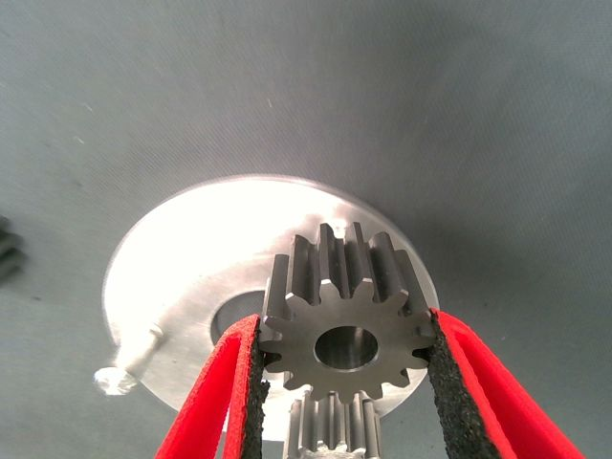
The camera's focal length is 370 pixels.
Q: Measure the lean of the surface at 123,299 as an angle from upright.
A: about 83°
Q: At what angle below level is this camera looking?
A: about 63°
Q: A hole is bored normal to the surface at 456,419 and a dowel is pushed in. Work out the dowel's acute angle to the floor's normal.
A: about 89°
